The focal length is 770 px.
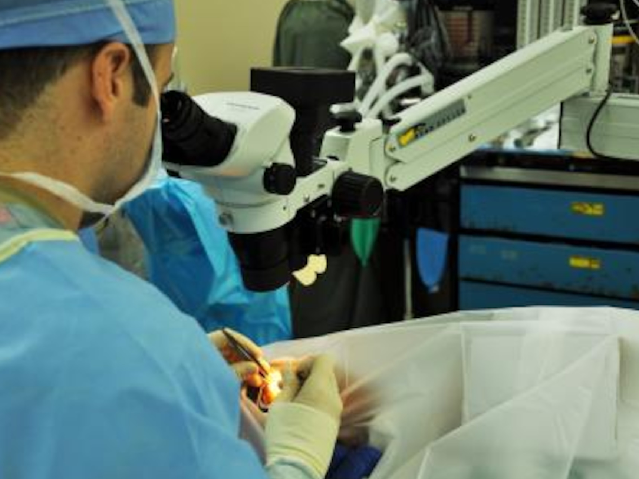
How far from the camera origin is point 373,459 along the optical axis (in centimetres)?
107

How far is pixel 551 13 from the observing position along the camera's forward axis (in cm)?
234

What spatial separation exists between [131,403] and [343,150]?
0.46 m

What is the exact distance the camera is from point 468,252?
2537mm

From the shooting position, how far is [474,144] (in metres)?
1.16

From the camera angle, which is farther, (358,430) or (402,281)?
(402,281)

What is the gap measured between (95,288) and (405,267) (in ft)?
7.20

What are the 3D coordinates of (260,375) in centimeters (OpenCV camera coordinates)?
(-9, 21, 118)

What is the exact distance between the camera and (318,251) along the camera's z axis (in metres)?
0.94

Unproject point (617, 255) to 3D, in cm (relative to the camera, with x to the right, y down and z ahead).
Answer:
(90, 5, 234)

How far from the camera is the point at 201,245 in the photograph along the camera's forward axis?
1522mm

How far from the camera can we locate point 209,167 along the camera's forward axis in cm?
84

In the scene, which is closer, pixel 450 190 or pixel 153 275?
pixel 153 275

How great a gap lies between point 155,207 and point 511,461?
850 mm

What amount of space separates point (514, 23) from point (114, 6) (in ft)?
6.65

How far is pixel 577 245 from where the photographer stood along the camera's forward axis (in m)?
2.40

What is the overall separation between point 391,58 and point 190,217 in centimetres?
117

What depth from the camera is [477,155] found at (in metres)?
2.42

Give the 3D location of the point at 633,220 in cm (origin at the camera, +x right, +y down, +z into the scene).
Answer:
(93, -6, 229)

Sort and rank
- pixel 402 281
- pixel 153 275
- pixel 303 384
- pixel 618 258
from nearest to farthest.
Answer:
pixel 303 384
pixel 153 275
pixel 618 258
pixel 402 281

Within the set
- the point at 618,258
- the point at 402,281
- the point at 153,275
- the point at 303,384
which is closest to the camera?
the point at 303,384

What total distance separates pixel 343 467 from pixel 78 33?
666 mm

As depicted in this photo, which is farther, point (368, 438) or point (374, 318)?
point (374, 318)
